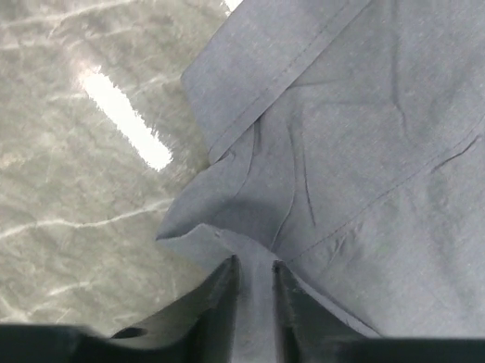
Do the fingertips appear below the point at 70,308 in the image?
No
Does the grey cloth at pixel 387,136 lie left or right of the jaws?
Right
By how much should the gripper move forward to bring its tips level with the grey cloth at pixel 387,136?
3.2 inches
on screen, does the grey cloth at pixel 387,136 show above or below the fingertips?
Above
